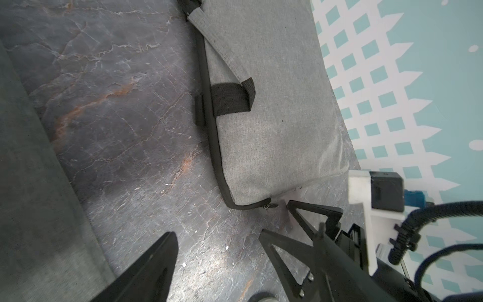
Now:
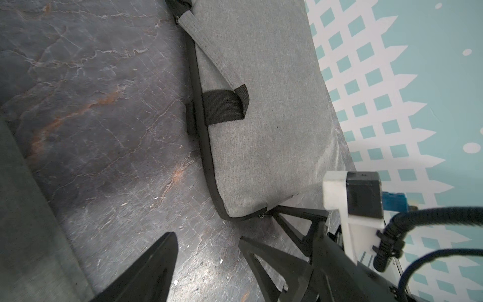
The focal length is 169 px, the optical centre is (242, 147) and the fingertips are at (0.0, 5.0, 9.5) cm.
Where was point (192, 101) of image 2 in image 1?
[200, 93]
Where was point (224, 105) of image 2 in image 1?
[232, 97]
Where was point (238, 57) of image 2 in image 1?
[245, 52]
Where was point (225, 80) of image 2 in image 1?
[233, 73]
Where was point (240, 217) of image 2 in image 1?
[245, 206]
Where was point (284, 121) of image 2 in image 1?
[289, 116]
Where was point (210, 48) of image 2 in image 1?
[219, 43]
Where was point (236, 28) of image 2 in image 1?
[243, 25]
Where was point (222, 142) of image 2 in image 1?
[229, 132]
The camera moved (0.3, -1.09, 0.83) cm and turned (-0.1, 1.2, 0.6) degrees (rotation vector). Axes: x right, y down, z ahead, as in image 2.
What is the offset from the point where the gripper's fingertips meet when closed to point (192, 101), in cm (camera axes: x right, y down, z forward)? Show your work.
Match in image 1: (200, 93)
Lens distortion: small
With the camera's turn undone = (200, 93) rotated by (0.1, -1.2, -0.6) degrees = (196, 93)
Parallax in y = 93 - 101 = -8 px, too small to triangulate
Estimated depth ~ 21.9 cm
Right of the camera ~ -6.6 cm
Down from the camera ~ -5.6 cm
Offset = (right, down, depth) - fingertips = (-6.6, -5.6, 21.9) - (0.0, 5.0, 9.5) = (-6.6, -10.6, 12.4) cm
Between the fingers? no
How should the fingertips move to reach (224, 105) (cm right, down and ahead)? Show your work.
Match in image 1: (232, 97)
Lens distortion: small
With the camera's turn undone = (232, 97) rotated by (0.1, -1.2, -0.6) degrees = (228, 97)
Parallax in y = 97 - 105 = -8 px, too small to triangulate
Estimated depth ~ 20.2 cm
Right of the camera ~ -2.1 cm
Down from the camera ~ -4.7 cm
Offset = (right, down, depth) - fingertips = (-2.1, -4.7, 20.2) - (0.0, 5.0, 9.5) = (-2.1, -9.7, 10.7) cm
Between the fingers? no
